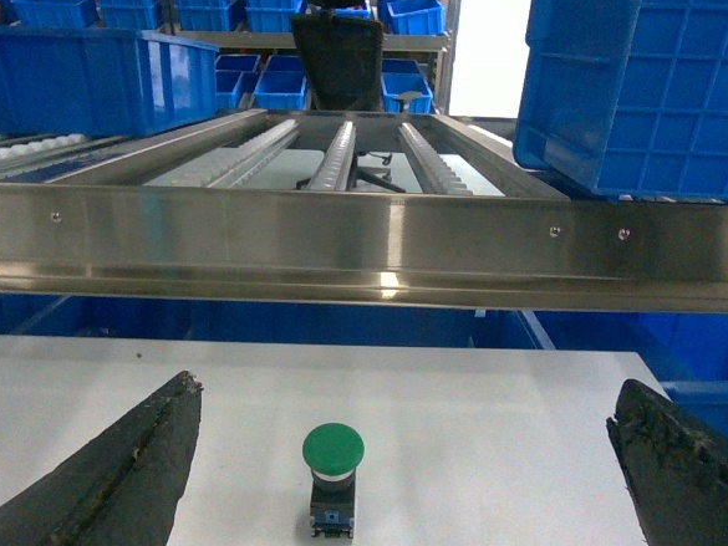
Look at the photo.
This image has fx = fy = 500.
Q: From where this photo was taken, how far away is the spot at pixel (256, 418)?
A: Depth: 420 mm.
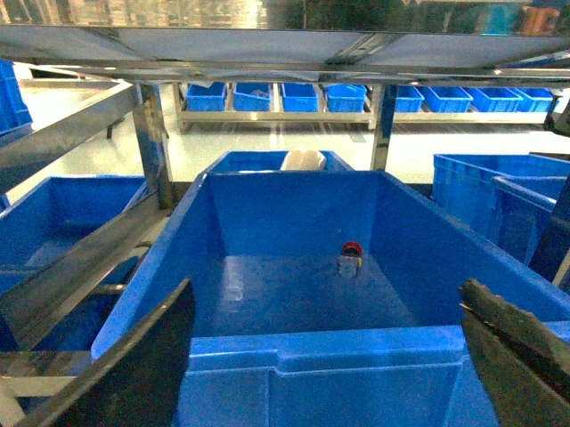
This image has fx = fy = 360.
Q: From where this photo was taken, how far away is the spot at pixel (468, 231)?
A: Depth: 407 mm.
